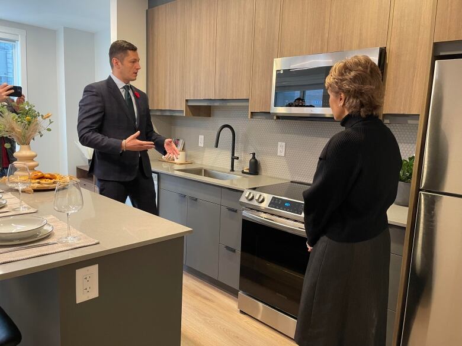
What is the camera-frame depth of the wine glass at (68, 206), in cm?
125.8
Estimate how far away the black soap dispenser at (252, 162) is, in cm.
321.3
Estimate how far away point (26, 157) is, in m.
2.295
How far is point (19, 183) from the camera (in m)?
1.659
